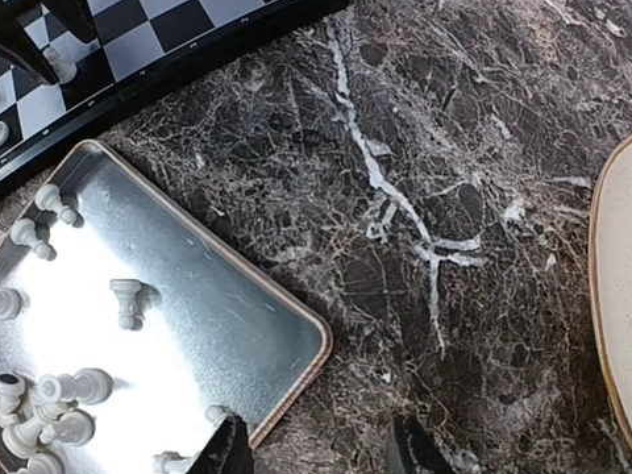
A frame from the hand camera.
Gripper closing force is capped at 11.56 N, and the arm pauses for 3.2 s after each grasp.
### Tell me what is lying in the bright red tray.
The tray is silvery metal rather than red, and it has white chess pieces in it.

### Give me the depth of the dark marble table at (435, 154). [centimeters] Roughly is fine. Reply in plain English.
22 cm or so.

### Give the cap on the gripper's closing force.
The gripper's closing force is capped at 11.56 N.

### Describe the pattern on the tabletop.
Dark marbling with pale veins

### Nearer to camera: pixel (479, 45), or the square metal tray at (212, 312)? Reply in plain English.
It's the square metal tray at (212, 312).

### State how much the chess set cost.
I can't tell what the chess set cost from a photo.

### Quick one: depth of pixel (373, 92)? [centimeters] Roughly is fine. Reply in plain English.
23 cm, roughly.

